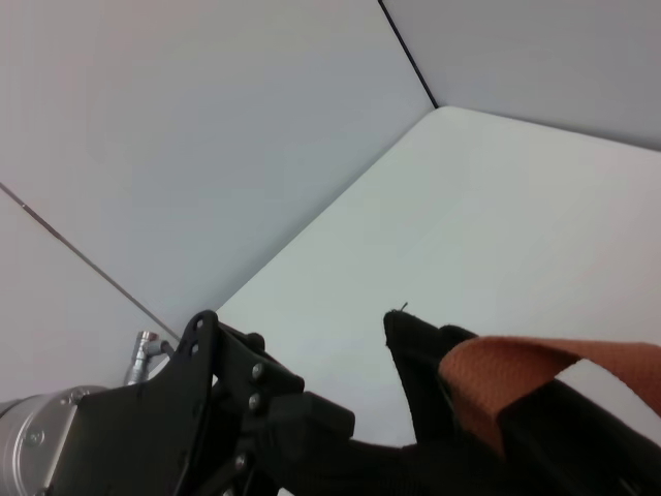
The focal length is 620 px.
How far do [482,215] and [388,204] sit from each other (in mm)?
127

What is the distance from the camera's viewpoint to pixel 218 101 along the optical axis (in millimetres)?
660

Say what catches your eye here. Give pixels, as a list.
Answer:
- orange strap [527, 373]

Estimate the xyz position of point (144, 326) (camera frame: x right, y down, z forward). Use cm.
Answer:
(-21.7, 8.6, 70.3)

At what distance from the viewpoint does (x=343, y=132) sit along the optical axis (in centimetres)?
75.3

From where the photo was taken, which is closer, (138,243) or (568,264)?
(568,264)

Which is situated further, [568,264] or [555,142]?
[555,142]

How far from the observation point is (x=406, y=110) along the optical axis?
789 mm

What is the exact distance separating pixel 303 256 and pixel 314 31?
0.248 meters

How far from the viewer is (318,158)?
74.7cm

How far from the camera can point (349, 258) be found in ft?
2.143

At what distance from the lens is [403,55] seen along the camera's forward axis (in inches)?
29.89

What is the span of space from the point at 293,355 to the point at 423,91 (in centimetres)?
39.6

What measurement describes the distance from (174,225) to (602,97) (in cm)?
44.4

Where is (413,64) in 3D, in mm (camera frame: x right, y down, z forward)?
(93, -227, 772)

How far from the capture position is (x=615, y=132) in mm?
579

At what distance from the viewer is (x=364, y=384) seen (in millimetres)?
515
